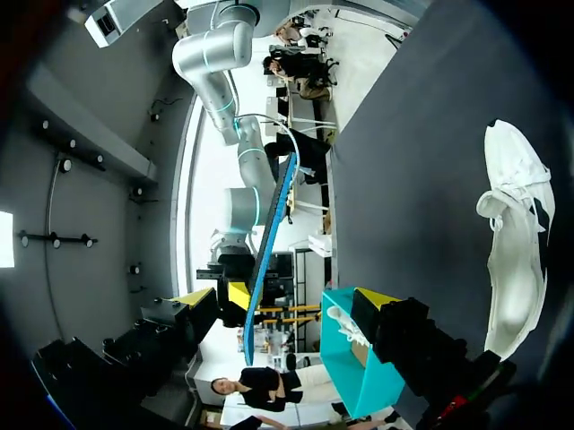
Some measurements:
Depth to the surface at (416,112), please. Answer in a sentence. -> From where the picture was taken, the surface at (416,112) is about 0.302 m away.
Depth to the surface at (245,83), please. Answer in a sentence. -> From where the picture was taken, the surface at (245,83) is about 3.437 m away.
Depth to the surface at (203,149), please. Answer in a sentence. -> From where the picture was taken, the surface at (203,149) is about 3.237 m away.
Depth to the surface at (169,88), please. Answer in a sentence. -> From where the picture was taken, the surface at (169,88) is about 2.894 m away.
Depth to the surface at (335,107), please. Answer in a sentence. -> From where the picture was taken, the surface at (335,107) is about 2.664 m away.
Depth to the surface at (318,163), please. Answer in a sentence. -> From where the picture was taken, the surface at (318,163) is about 2.240 m away.
